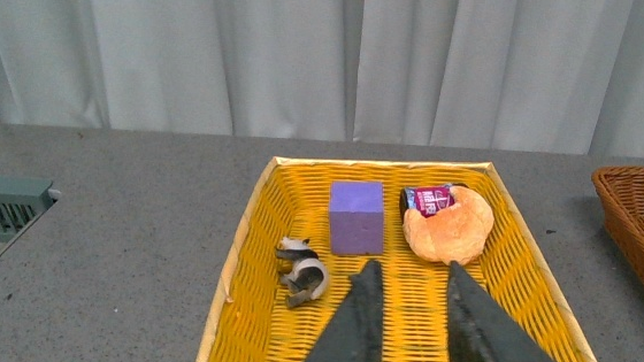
[INFO] lateral move to align with the yellow tray basket seen at <253, 216>: Left by 12 cm
[INFO] the yellow tray basket seen at <253, 216> approach depth from the gripper tips: 31 cm
